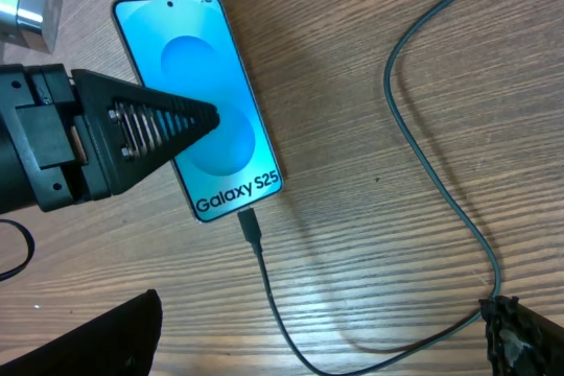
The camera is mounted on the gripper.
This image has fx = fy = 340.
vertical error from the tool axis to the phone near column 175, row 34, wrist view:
0.070 meters up
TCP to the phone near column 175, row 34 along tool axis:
0.161 meters
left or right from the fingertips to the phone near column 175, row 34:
left
